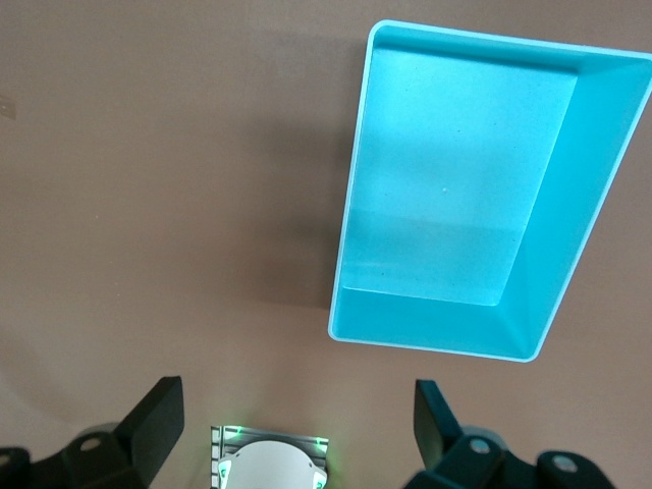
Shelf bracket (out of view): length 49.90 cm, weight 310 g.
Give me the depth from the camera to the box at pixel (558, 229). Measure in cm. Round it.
Around 43 cm

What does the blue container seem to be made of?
It seems to be made of plastic.

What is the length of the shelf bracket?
The shelf bracket is 49.90 cm long.

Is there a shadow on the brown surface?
Yes, there is a shadow on the surface.

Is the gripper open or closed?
It is open.

